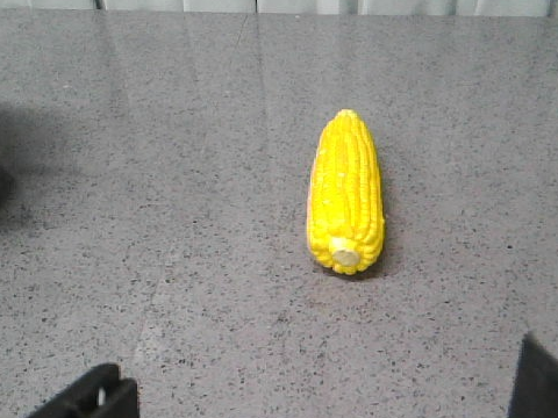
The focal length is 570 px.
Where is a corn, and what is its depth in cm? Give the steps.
Location: (345, 213)
Edges: (309, 192), (380, 192)
Span in the image = 380 - 309 = 71 px
True span ≈ 4.8 cm
Depth = focal length × true span / span in the image = 570 × 4.8 / 71 = 38.5 cm
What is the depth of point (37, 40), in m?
0.649
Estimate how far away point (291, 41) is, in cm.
65.2
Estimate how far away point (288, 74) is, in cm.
59.2
